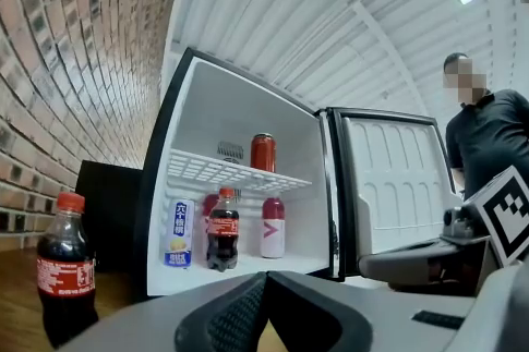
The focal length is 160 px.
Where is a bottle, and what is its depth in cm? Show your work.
Pixel: (221, 254)
Opposite edges: (208, 229), (237, 230)
Size in the image = √((237 − 208)² + (230 − 229)²) = 29 px
Physical size ≈ 5.3 cm
Distance = focal length × physical size / size in the image = 160 × 5.3 / 29 = 29.2 cm
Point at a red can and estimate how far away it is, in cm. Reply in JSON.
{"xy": [263, 152], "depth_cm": 39.8}
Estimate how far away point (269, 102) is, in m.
0.39
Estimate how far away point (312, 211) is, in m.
0.43
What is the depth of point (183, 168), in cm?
32.8
